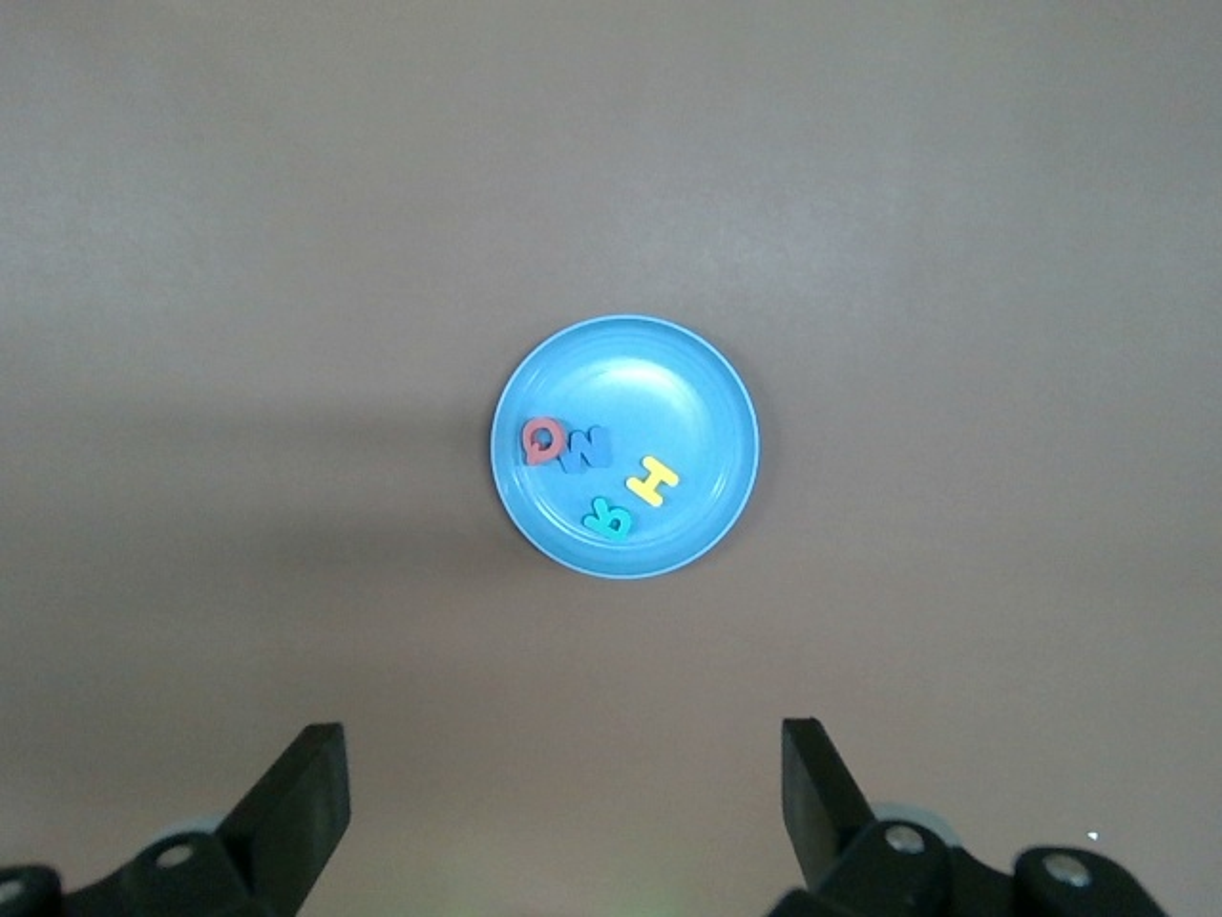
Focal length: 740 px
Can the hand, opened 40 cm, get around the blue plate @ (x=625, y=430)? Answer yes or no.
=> yes
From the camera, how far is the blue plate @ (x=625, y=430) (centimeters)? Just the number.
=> 56.2
